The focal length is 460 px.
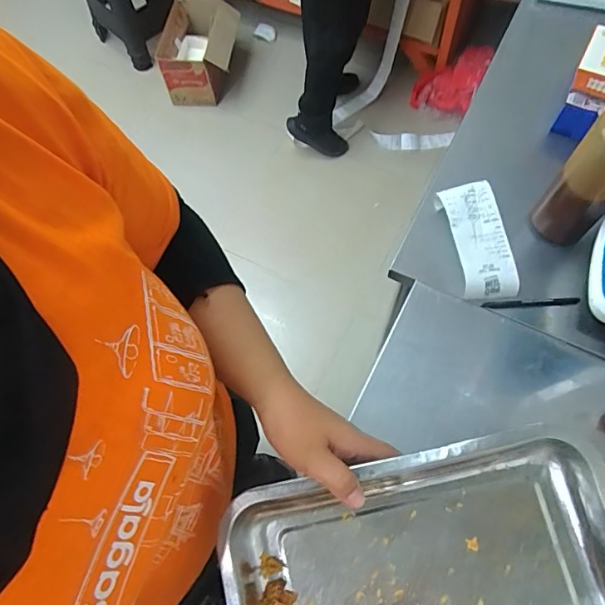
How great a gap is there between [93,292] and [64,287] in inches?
0.66

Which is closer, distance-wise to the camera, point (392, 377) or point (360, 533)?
point (360, 533)

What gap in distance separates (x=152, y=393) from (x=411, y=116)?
1815mm

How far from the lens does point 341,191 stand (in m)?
1.713

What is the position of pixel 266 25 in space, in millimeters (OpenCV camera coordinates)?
(-144, -1102, 1836)

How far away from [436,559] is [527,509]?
85mm

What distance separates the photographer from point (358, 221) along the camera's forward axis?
1.681 meters

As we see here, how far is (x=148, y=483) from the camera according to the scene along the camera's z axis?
0.295 metres

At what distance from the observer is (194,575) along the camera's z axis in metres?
0.411

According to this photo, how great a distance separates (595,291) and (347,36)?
1417 millimetres

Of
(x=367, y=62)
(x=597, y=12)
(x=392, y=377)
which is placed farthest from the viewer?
(x=367, y=62)

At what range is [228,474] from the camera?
43.7 centimetres

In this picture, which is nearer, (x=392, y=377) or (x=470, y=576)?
(x=470, y=576)

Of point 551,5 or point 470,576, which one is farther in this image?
point 551,5

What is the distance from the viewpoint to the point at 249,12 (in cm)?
182.0

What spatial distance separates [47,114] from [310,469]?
0.299 m

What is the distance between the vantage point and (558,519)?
1.227 ft

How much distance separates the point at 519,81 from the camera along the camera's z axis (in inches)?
36.07

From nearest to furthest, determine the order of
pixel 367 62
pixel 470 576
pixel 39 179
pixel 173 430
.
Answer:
pixel 39 179, pixel 173 430, pixel 470 576, pixel 367 62

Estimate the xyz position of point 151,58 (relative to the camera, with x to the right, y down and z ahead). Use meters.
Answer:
(-0.609, -0.985, 1.865)

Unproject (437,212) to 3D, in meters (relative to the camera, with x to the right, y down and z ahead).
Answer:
(0.216, -0.144, 0.739)

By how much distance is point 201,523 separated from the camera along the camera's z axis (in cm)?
40.0

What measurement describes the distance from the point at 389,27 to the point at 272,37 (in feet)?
1.539
